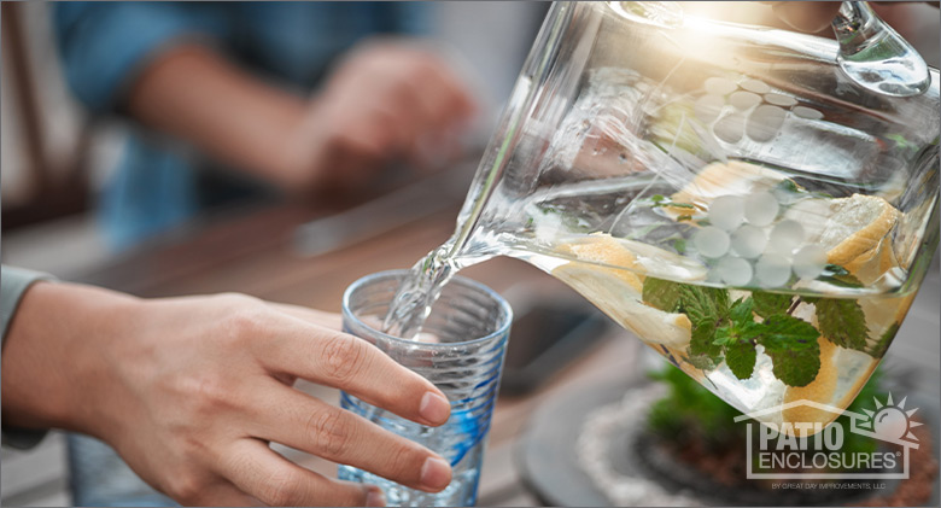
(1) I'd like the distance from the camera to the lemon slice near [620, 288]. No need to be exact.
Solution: I'd estimate 18 inches.
